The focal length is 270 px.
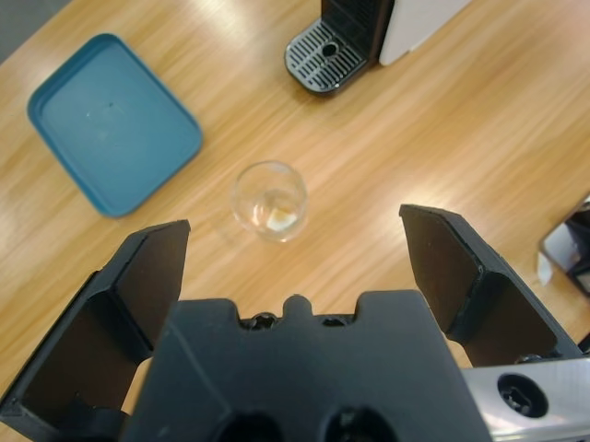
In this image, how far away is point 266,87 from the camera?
35.2 cm

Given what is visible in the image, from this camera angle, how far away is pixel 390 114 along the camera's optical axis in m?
0.335

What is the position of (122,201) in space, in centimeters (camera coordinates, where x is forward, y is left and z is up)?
(34.8, 22.8, 4.8)

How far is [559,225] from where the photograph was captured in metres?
0.306

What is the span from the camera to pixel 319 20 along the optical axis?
1.077 ft

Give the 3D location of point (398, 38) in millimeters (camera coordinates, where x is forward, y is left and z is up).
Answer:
(298, -107, 221)

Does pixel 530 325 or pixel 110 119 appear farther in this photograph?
pixel 110 119

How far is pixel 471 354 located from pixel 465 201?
281 mm

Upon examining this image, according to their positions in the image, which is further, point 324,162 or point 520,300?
point 324,162

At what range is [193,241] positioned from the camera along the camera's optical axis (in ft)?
1.109

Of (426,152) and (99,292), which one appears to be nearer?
(99,292)

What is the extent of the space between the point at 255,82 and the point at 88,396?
0.375m

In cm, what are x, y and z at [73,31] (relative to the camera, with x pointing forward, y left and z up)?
(38.3, 33.2, 30.3)

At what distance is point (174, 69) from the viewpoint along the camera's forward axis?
1.194 feet

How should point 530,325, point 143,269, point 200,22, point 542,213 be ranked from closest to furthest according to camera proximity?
1. point 530,325
2. point 143,269
3. point 542,213
4. point 200,22

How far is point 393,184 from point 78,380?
324 millimetres

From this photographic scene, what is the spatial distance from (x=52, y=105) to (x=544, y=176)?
25.18 inches

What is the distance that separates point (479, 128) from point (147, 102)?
42.0cm

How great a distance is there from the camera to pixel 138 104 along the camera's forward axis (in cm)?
36.0

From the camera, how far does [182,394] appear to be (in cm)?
4.3

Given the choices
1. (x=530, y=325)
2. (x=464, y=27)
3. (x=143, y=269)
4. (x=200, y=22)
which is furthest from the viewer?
(x=200, y=22)

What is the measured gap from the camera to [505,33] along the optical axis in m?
0.335

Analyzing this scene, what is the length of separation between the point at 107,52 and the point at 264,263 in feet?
1.207
